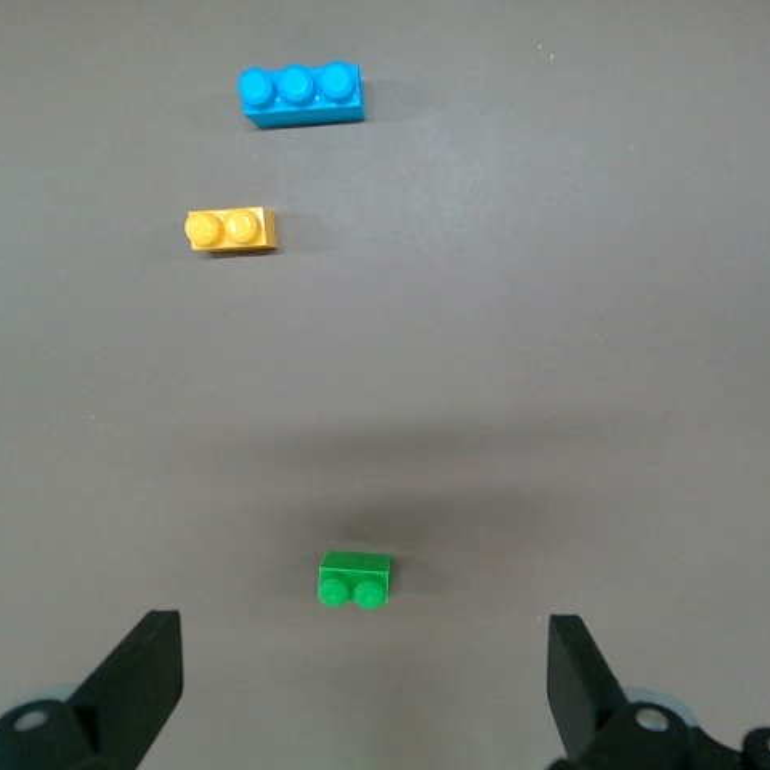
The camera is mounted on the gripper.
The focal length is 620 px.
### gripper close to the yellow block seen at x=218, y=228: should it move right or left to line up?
left

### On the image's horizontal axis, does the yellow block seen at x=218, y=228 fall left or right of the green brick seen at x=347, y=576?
left

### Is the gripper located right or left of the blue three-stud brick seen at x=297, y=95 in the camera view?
right

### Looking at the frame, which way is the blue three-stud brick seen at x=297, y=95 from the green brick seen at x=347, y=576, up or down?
up

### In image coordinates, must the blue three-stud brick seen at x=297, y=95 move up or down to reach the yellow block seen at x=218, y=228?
down

